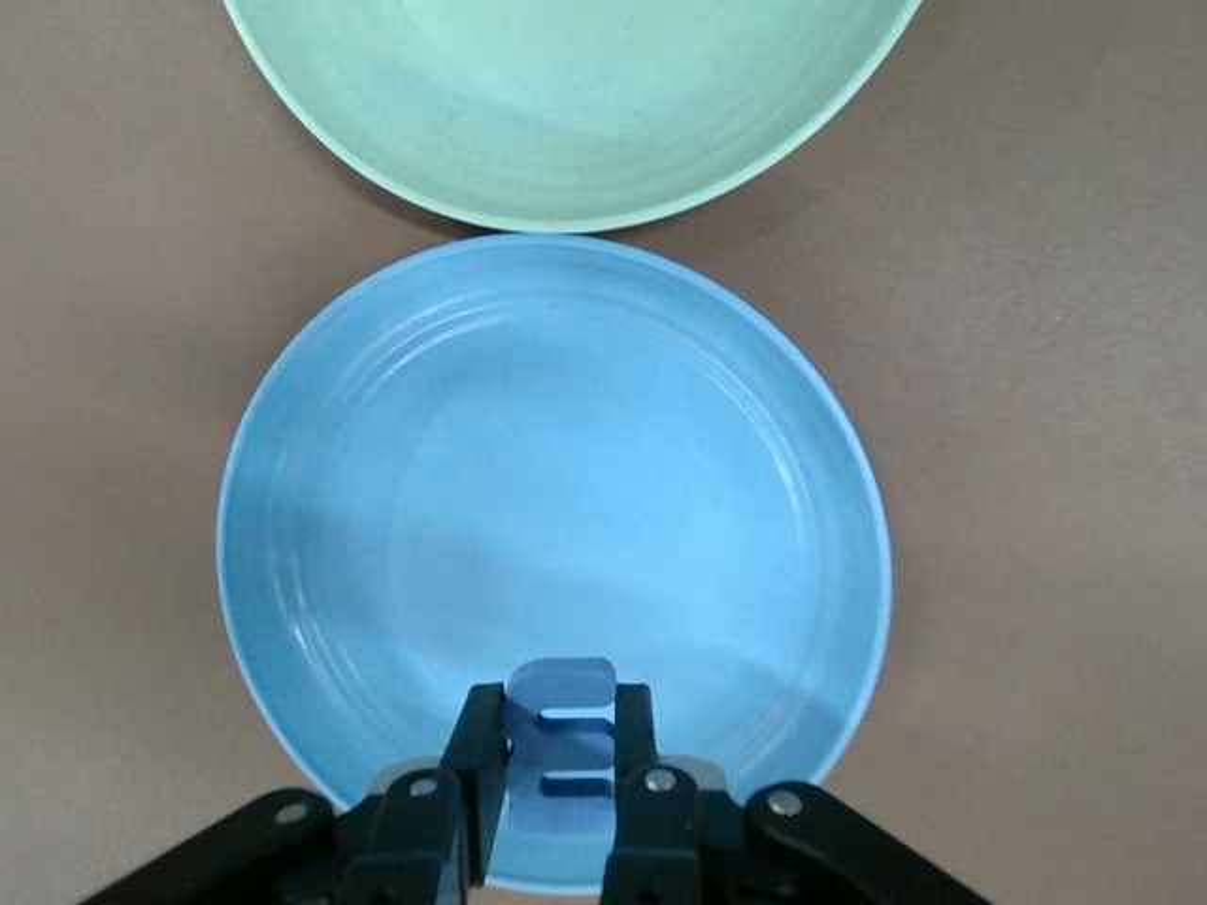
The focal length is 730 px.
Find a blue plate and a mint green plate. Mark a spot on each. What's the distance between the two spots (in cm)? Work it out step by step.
Blue plate: at (538, 447), depth ≈ 22.6 cm
Mint green plate: at (510, 114), depth ≈ 21.6 cm
Difference in the image plane ≈ 10.0 cm
Depth difference = 22.6 - 21.6 = 1.0 cm
Total distance = sqrt(difference in the image plane^2 + depth difference^2) = sqrt(10.0^2 + 1.0^2) = 10.0 cm
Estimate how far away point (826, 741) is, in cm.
20.7
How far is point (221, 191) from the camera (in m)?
0.23
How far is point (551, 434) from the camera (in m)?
0.23
